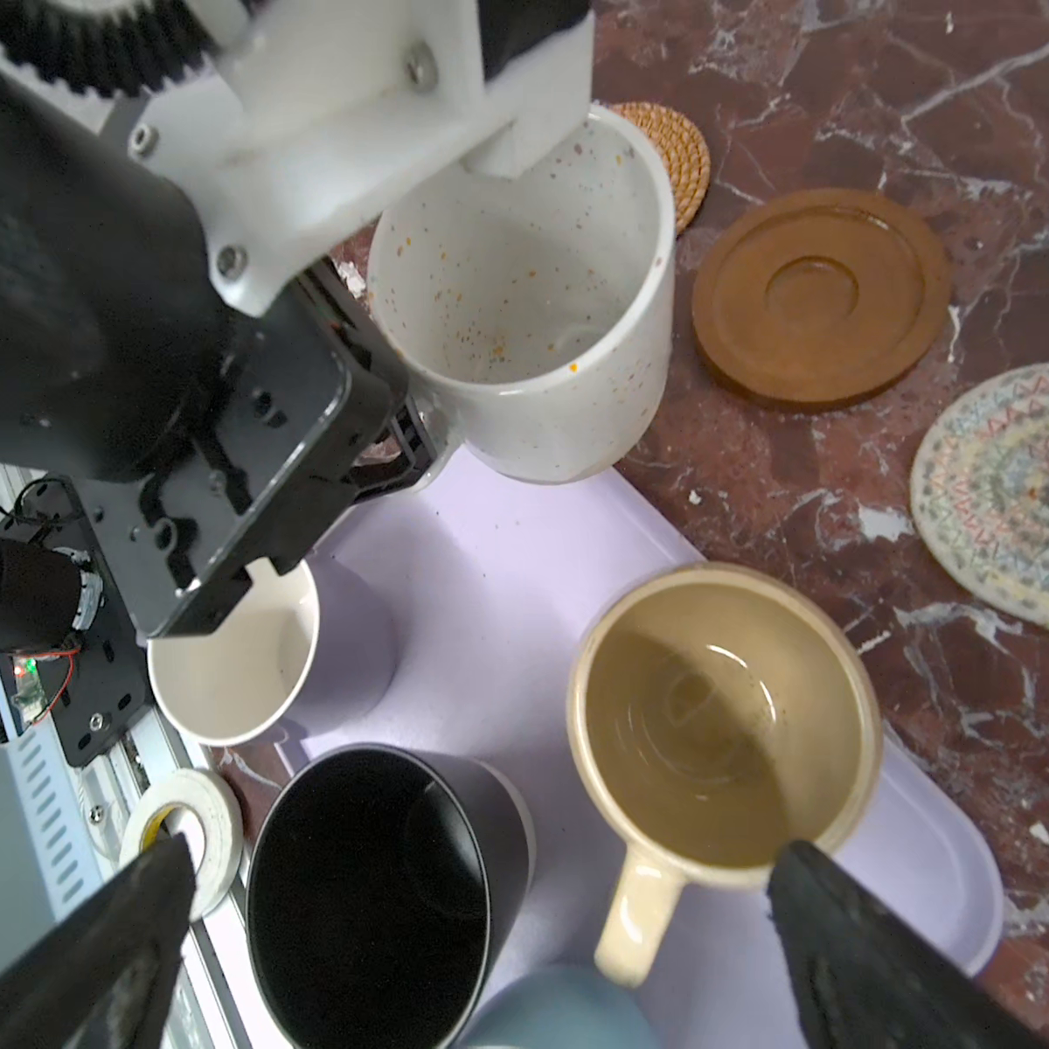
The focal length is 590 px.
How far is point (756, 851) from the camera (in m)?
0.176
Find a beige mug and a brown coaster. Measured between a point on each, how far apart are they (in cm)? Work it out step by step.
Beige mug: pixel (725, 712), depth ≈ 25.0 cm
Brown coaster: pixel (823, 278), depth ≈ 28.9 cm
Gap across the image ≈ 19.8 cm
Depth gap = 28.9 − 25.0 = 3.9 cm
Straight-line distance = √(gap across the image² + depth gap²) = √(19.8² + 3.9²) = 20.2 cm
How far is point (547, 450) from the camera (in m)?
0.190
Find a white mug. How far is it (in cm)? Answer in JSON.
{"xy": [521, 274], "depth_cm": 23.6}
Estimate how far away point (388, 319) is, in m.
0.178
